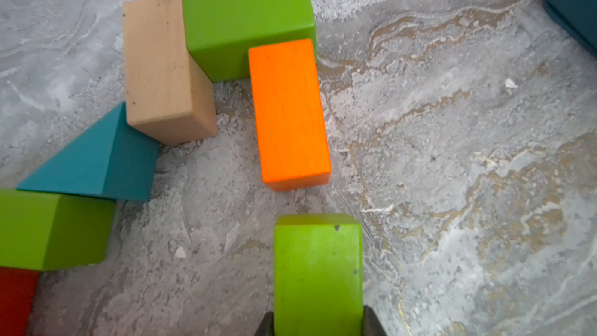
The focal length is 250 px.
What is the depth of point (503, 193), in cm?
13.2
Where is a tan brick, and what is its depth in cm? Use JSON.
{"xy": [161, 67], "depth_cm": 11.2}
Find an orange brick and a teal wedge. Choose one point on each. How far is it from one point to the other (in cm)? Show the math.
Orange brick: pixel (290, 111), depth: about 10.9 cm
Teal wedge: pixel (97, 169), depth: about 10.6 cm
Offset across the image: about 8.4 cm
Depth offset = 10.9 - 10.6 = 0.3 cm
Distance = sqrt(offset across the image^2 + depth offset^2) = sqrt(8.4^2 + 0.3^2) = 8.4 cm
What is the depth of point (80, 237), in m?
0.11
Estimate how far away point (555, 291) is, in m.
0.12
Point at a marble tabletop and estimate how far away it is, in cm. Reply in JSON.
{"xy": [511, 180], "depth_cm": 13.3}
